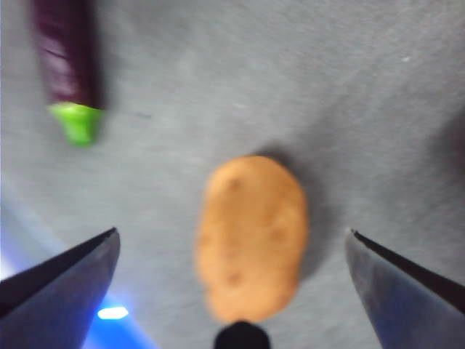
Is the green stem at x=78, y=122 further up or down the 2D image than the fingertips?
Up.

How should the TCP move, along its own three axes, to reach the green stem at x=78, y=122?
11.4 cm to the left, then 2.1 cm up, then 12.7 cm forward.

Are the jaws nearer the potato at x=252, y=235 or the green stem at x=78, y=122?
The potato.

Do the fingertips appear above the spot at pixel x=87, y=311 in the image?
Yes.

